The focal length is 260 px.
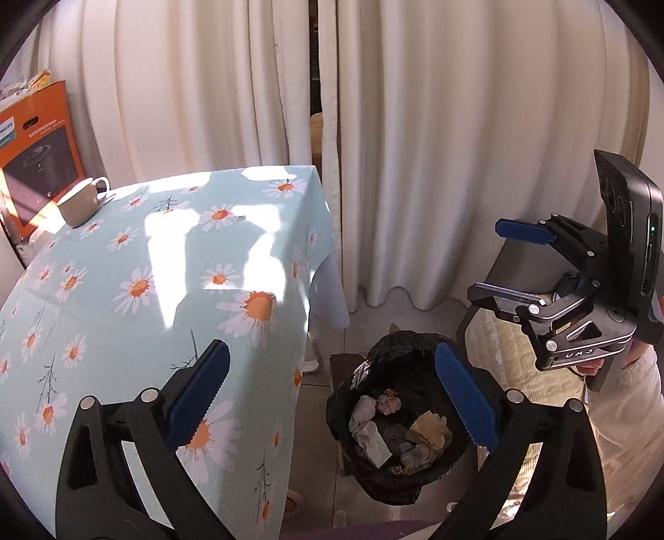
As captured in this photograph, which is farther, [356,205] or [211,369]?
[356,205]

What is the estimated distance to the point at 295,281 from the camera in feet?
0.944

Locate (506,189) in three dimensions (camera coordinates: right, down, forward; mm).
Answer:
(572, -265, 662)

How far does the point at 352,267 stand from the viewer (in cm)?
91.7

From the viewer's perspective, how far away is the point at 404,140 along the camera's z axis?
64.2 centimetres

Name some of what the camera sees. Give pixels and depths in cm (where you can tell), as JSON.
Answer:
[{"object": "pink scrap", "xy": [388, 403], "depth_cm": 47.1}, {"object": "daisy-print blue cloth", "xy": [136, 266], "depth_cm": 22.3}, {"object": "cushioned chair", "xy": [519, 364], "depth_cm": 47.4}, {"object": "beige cup", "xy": [80, 203]}, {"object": "brown paper bag", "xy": [430, 427], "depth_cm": 37.5}, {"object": "black bag", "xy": [415, 357], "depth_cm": 42.7}]

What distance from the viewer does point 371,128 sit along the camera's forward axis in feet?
2.027

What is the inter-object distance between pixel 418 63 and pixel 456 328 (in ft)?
3.255

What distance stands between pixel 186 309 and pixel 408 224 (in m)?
0.813

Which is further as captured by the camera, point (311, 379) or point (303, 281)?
point (311, 379)

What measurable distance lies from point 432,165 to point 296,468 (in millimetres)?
1033

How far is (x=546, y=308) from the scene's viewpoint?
0.366 ft

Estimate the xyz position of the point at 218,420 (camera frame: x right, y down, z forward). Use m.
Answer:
(-0.067, 0.088, 0.122)

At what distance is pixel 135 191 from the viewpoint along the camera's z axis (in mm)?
391

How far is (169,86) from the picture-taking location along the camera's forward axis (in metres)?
0.529

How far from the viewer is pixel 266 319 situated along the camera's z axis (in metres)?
0.185

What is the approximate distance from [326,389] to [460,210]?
0.749m

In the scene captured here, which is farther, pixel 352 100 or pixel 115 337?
pixel 352 100
